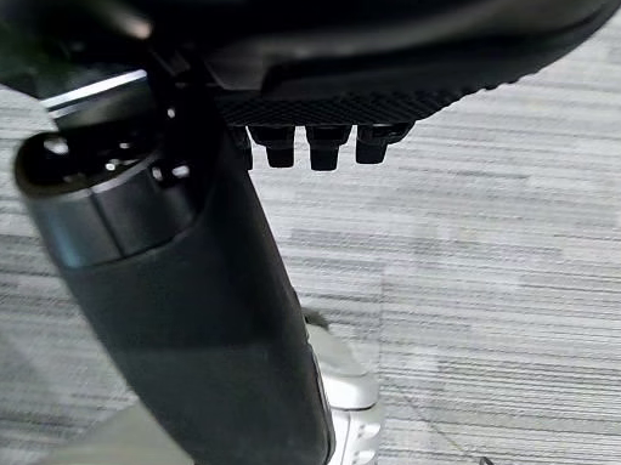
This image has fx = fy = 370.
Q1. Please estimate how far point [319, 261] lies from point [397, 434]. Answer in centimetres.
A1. 29.1 centimetres

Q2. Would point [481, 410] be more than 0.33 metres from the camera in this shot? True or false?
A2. true

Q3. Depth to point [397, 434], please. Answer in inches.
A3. 22.1 inches

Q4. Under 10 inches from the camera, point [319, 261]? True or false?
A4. false

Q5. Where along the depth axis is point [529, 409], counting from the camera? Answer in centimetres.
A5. 57.4 centimetres

